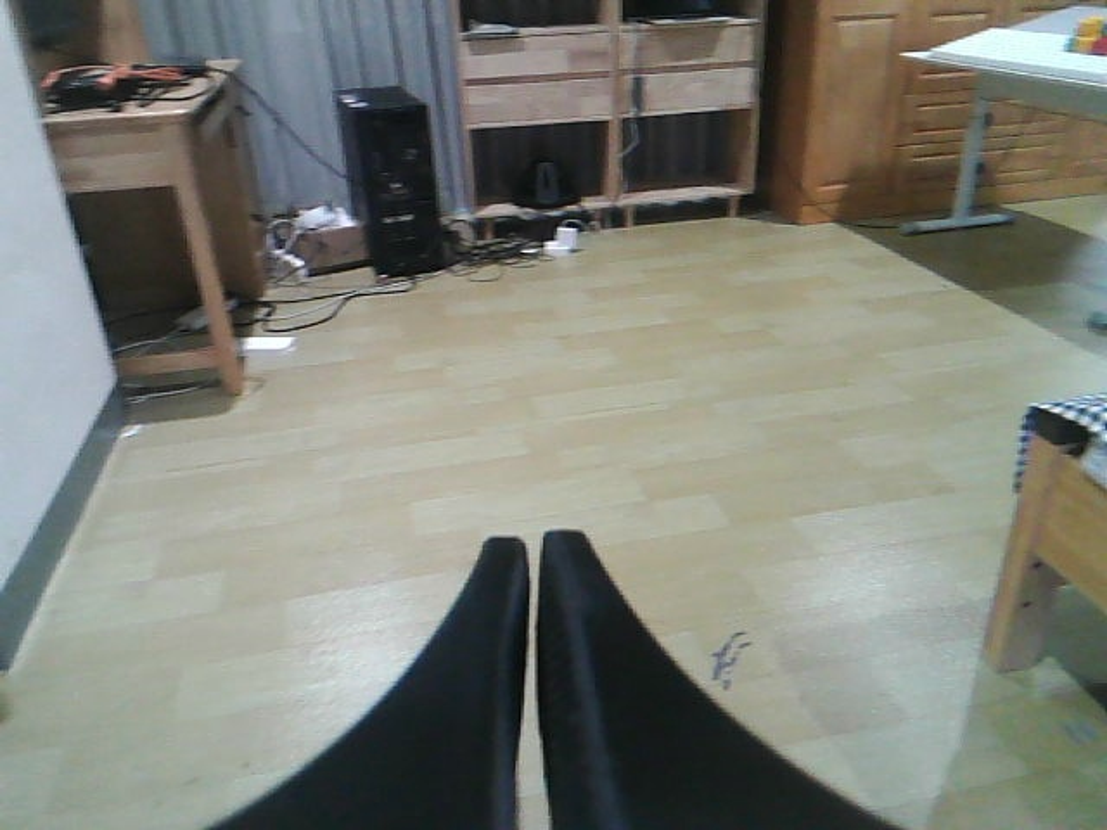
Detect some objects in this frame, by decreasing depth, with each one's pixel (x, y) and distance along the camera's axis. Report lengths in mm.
black backpack: [543, 184]; 3381 mm
gray curtain: [294, 54]; 3365 mm
wooden cabinet: [858, 128]; 3344 mm
wooden shelf unit: [637, 113]; 3300 mm
white power adapter: [566, 241]; 3252 mm
black cable: [473, 256]; 3246 mm
black computer tower: [386, 134]; 2849 mm
black cable: [263, 319]; 2762 mm
white table: [1028, 63]; 2549 mm
wooden desk: [196, 149]; 2113 mm
black cable: [144, 97]; 2079 mm

